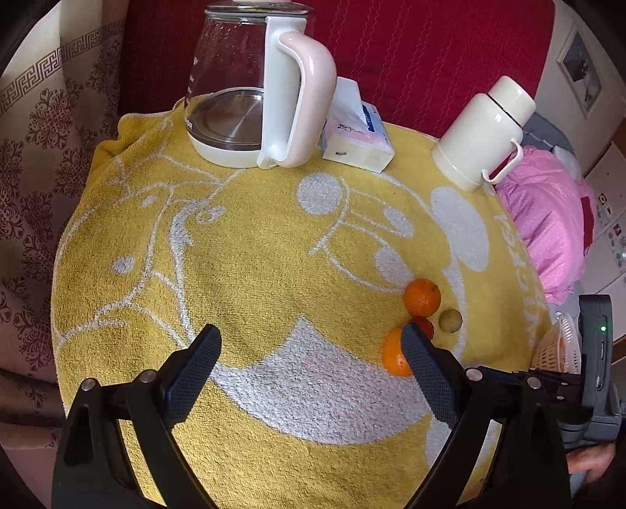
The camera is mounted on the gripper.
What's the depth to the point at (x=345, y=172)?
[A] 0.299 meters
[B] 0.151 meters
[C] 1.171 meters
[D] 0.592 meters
A
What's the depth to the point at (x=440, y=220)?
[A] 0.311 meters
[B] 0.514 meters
A
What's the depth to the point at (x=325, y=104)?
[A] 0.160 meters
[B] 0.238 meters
A
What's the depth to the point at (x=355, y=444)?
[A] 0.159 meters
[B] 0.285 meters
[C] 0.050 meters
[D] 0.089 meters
A
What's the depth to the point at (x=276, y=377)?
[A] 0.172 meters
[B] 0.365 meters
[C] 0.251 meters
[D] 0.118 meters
A
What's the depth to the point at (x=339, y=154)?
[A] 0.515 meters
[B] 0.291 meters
B
